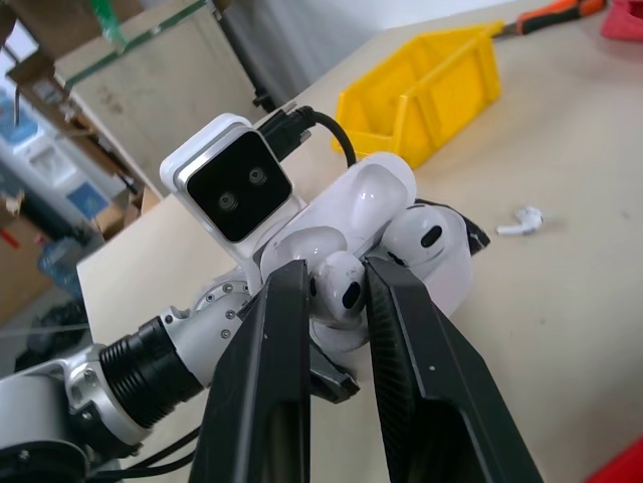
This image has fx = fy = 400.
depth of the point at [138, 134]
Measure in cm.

98.2 cm

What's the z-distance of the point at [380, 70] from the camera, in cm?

48.3 cm

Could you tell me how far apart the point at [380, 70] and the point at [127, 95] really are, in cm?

70.9 cm

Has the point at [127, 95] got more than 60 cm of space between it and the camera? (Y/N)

Y

